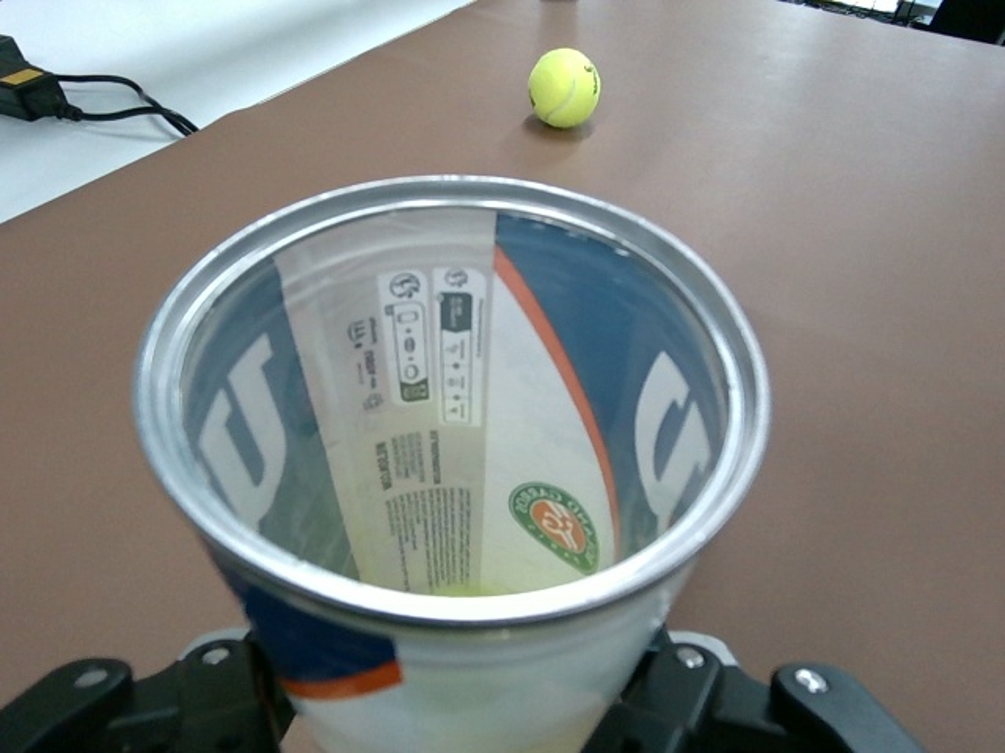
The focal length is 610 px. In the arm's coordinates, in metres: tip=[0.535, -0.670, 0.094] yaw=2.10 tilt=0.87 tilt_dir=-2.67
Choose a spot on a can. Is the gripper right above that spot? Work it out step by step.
Can: at (454, 471)
Going straight down, the gripper lands at: (468, 726)
Error right in the picture: about -0.005 m
Error up in the picture: about 0.040 m
Picture right, in the arm's axes = (cos(yaw), sin(yaw)) = (cos(2.10), sin(2.10)) = (-0.505, 0.863)
Picture up, in the arm's axes = (-sin(yaw), cos(yaw)) = (-0.863, -0.505)
Move = error right * picture right + error up * picture up = -0.005 * (-0.505, 0.863) + 0.040 * (-0.863, -0.505) = (-0.032, -0.025) m
New position = tip + move = (0.535, -0.670) + (-0.032, -0.025) = (0.503, -0.695) m
Length of the move = sqrt((-0.032)^2 + (-0.025)^2) = 0.041 m
Lined up (within 0.02 m)? 0.041 >= 0.02, so no
